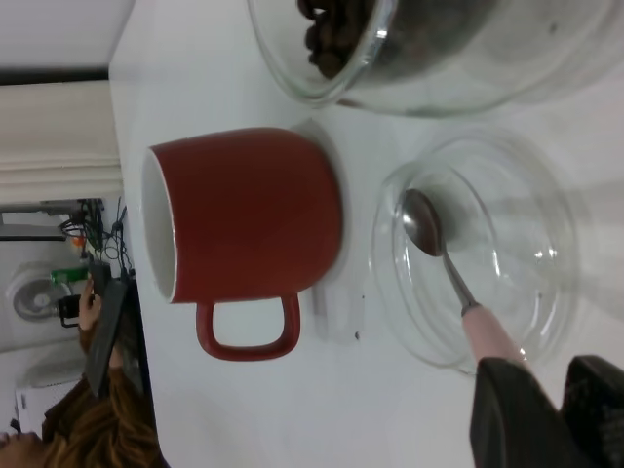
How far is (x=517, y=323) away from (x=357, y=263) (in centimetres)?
10.5

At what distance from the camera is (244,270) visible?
0.934 feet

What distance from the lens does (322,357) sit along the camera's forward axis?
0.353 metres

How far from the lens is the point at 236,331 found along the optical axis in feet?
1.632

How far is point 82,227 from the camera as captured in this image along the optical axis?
2.077 m

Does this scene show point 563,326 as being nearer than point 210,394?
Yes

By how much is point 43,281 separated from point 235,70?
263.9cm

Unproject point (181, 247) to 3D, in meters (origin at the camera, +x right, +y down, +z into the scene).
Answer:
(-0.056, 0.003, 0.266)

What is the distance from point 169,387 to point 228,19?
20.77 inches

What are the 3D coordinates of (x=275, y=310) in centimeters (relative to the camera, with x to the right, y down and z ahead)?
(-2.2, 5.0, 41.5)

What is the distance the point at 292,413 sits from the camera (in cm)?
40.8

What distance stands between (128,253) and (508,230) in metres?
1.329

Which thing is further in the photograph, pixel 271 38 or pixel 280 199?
pixel 280 199

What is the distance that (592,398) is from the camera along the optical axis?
11.4 centimetres

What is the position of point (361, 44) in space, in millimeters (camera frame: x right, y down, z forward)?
(12, -43, 131)

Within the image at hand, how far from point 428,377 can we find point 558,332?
0.078m

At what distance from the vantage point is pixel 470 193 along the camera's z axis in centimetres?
22.2

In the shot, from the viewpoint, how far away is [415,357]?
0.267 meters

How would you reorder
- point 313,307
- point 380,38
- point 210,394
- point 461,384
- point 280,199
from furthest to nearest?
point 210,394 → point 313,307 → point 280,199 → point 461,384 → point 380,38

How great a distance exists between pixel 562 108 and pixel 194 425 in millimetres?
596

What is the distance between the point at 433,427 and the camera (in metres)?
0.262

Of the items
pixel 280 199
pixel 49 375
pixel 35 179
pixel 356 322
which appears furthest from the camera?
pixel 49 375
